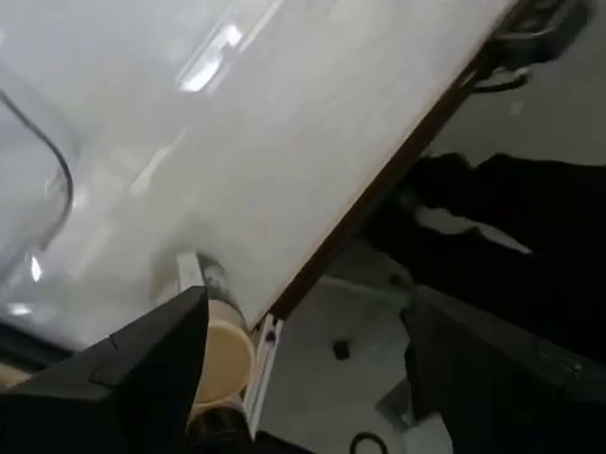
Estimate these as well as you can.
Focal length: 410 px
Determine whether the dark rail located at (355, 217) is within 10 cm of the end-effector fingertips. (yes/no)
no

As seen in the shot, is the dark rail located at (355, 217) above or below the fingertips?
above

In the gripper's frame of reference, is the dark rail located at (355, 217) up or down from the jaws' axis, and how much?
down by 5.8 cm

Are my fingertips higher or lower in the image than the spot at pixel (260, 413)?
higher

